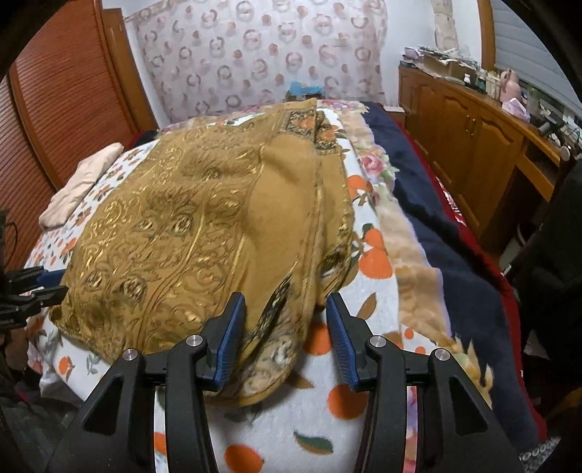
checking depth order, the point at 361,306 or the point at 415,91 nearer the camera?
A: the point at 361,306 B: the point at 415,91
A
In terms of depth, which comes first from the camera: the point at 247,250 or the point at 198,79?
A: the point at 198,79 B: the point at 247,250
B
What depth does the camera see the point at 277,352 at?
A: 55 mm B: 101 mm
B
Distance of the point at 277,352 relative to the point at 361,306?
A: 119 mm B: 12 mm C: 26 mm D: 55 mm
D
Which is further off, the point at 386,152 or the point at 237,269?
A: the point at 386,152 B: the point at 237,269
A
